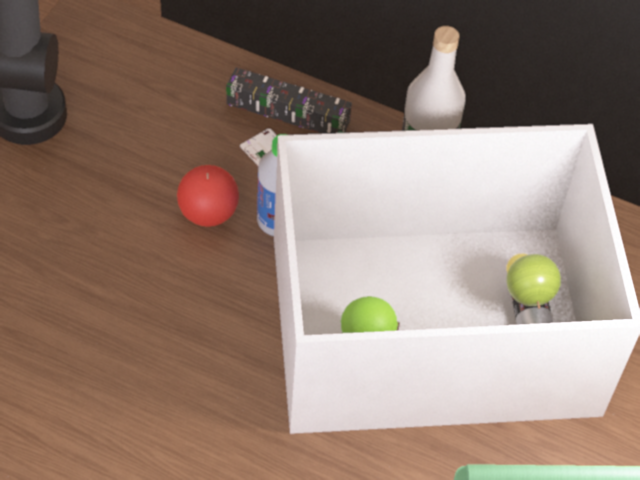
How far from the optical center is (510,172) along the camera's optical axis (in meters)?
1.90

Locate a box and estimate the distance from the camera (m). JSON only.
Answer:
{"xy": [287, 102], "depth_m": 2.073}

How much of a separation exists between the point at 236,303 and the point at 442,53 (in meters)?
0.43

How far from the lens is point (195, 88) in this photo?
7.009 feet

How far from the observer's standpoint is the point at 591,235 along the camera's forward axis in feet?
6.04

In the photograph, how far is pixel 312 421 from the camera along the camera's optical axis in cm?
179.8

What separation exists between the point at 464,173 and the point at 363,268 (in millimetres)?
193

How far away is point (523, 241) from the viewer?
78.86 inches

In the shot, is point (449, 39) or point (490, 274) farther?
point (490, 274)

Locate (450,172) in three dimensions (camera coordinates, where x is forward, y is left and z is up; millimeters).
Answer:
(1888, -169, 88)

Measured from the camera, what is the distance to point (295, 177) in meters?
1.87

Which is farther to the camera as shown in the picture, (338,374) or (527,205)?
(527,205)

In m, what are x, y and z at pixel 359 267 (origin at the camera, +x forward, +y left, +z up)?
(1.965, -0.053, -0.037)

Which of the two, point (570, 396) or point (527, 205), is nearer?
point (570, 396)

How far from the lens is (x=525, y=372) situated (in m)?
1.74

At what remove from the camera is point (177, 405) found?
1.83 metres

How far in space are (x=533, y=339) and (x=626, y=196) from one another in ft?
2.78

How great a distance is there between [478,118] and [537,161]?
60.4 centimetres
